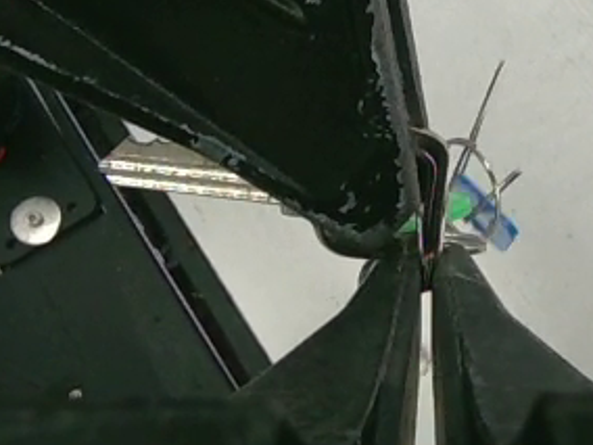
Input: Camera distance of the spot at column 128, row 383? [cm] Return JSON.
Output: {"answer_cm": 51.0}
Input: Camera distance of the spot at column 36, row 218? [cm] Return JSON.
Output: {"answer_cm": 52.6}
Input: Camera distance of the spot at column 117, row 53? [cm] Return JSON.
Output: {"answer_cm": 11.1}
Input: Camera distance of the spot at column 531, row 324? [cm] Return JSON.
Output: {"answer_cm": 49.3}
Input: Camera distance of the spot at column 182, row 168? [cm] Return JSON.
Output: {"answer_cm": 12.6}
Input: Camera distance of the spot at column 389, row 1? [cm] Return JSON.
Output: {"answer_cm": 10.8}
